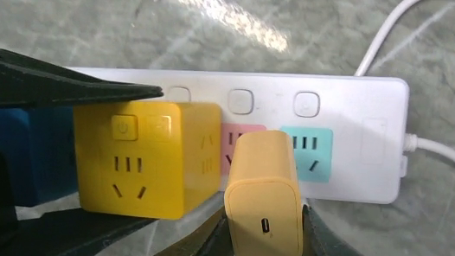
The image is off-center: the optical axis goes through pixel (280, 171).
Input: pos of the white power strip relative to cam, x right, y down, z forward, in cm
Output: (4.0, -3.0, 20.6)
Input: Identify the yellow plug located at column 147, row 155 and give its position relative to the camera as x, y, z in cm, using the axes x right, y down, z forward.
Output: (-6.5, -0.8, 16.7)
